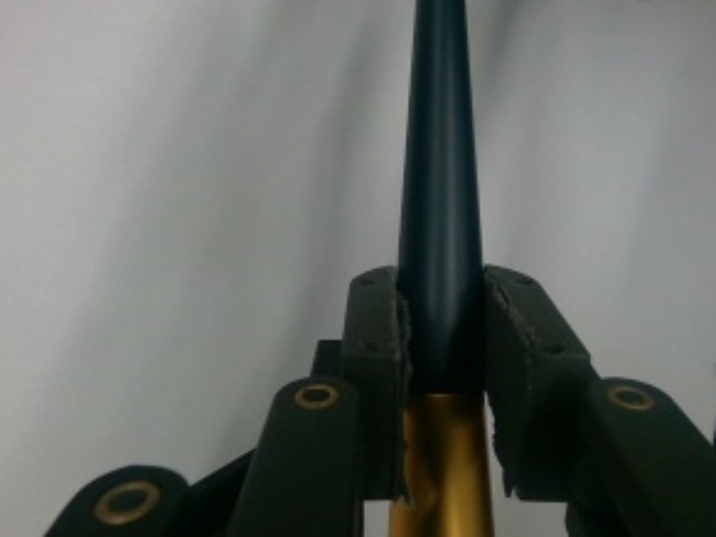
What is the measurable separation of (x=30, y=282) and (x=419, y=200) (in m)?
0.151

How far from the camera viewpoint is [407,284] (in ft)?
0.282

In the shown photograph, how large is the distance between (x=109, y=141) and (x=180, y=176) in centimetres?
3.0

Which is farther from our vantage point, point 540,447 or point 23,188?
point 23,188

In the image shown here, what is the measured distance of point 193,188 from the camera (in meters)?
0.187

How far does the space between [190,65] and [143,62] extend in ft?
0.057

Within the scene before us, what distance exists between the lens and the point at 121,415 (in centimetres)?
16.9

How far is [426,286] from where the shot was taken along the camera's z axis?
8.3 centimetres

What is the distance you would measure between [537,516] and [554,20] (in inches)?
6.76

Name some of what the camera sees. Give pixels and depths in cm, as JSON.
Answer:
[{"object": "long pen-like rod", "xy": [439, 168], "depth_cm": 8.9}]

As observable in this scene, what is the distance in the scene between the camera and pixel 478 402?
8.0 cm

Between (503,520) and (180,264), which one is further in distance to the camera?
(180,264)

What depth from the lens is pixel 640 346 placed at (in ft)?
0.531

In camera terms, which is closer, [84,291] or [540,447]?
[540,447]

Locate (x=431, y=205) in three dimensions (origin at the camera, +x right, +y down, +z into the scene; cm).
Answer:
(1.2, -1.0, 8.7)

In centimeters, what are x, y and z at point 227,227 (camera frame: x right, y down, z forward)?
(-4.3, -1.4, 18.3)

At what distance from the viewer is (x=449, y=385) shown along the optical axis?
0.078m

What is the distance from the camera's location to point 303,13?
20.3 cm
